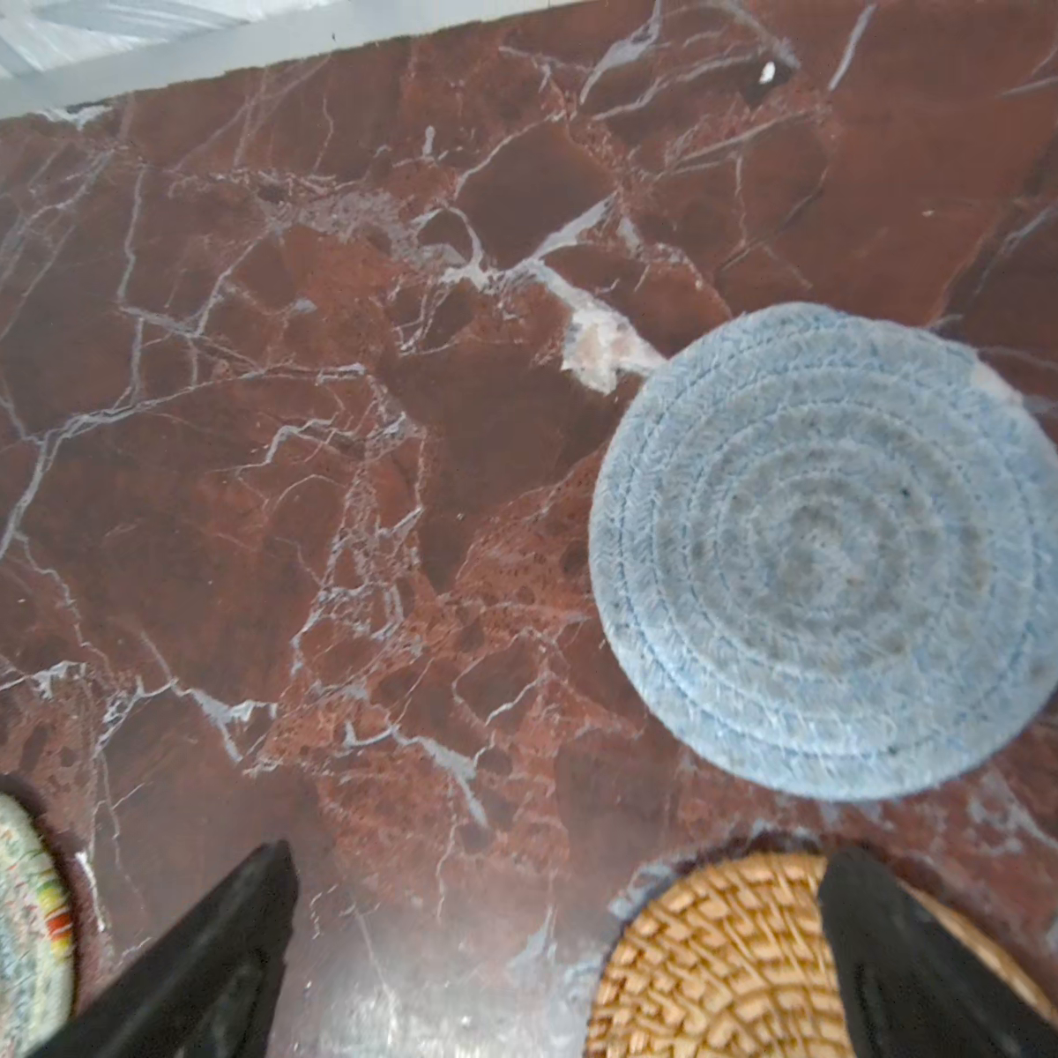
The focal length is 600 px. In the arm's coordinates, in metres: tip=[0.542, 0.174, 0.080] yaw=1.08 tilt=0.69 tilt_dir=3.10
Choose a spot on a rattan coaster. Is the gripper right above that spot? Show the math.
Rattan coaster: at (722, 953)
Going straight down, the gripper lands at: (627, 776)
Error right in the image ≈ 0.023 m
Error up in the image ≈ -0.034 m
Image right, in the arm's axes = (cos(yaw), sin(yaw)) = (cos(1.08), sin(1.08)) = (0.471, 0.882)
Image up, in the arm's axes = (-sin(yaw), cos(yaw)) = (-0.882, 0.471)
Move = error right * image right + error up * image up = 0.023 * (0.471, 0.882) + (-0.034) * (-0.882, 0.471) = (0.041, 0.004) m
New position = tip + move = (0.542, 0.174) + (0.041, 0.004) = (0.583, 0.178) m
Distance to move = sqrt(0.041^2 + 0.004^2) = 0.041 m
Lined up (within 0.02 m)? 0.041 >= 0.02, so no
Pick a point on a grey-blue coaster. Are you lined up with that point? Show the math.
Grey-blue coaster: at (838, 550)
Going straight down, the gripper lands at: (627, 776)
Error right in the image ≈ 0.053 m
Error up in the image ≈ 0.052 m
Image right, in the arm's axes = (cos(yaw), sin(yaw)) = (cos(1.08), sin(1.08)) = (0.471, 0.882)
Image up, in the arm's axes = (-sin(yaw), cos(yaw)) = (-0.882, 0.471)
Move = error right * image right + error up * image up = 0.053 * (0.471, 0.882) + 0.052 * (-0.882, 0.471) = (-0.021, 0.071) m
New position = tip + move = (0.542, 0.174) + (-0.021, 0.071) = (0.521, 0.245) m
Distance to move = sqrt((-0.021)^2 + 0.071^2) = 0.074 m
Lined up (within 0.02 m)? 0.074 >= 0.02, so no
